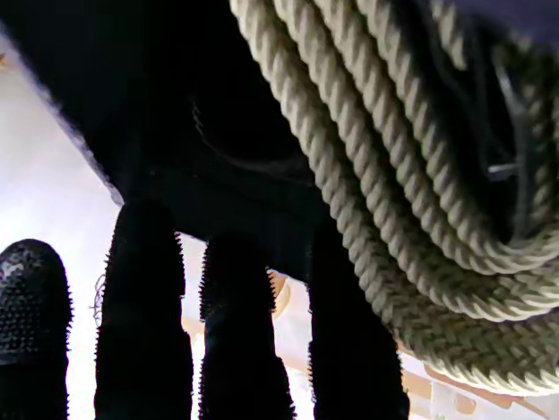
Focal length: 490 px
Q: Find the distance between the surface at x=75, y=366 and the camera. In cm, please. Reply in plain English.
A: Looks like 40.1 cm.
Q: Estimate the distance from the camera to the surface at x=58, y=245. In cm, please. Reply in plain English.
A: About 42.1 cm from the camera.
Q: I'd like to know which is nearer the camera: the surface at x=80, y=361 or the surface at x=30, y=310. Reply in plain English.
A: the surface at x=30, y=310
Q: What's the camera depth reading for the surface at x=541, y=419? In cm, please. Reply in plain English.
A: 70.4 cm or so.
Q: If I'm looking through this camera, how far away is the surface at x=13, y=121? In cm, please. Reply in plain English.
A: It's about 43.2 cm away.
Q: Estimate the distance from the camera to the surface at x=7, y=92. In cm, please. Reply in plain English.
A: Roughly 43.8 cm.
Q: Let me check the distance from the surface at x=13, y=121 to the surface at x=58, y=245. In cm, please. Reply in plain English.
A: Around 12.2 cm, point to point.
